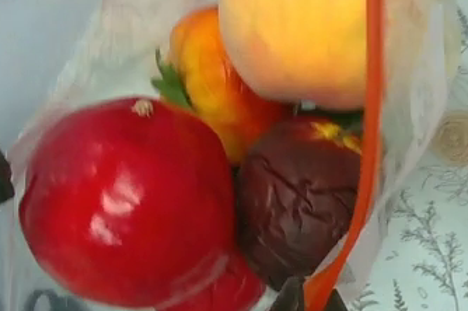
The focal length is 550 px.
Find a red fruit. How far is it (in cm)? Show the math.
Position in the image: (126, 205)
Endpoints: (18, 210), (232, 196)
Apparent span = √((232 − 18)² + (210 − 196)²) = 214 px
True span ≈ 6.7 cm
Depth = focal length × true span ÷ apparent span = 550 × 6.7 ÷ 214 = 17.2 cm
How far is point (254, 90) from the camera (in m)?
0.23
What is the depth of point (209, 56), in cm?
24.8
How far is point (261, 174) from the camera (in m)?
0.19
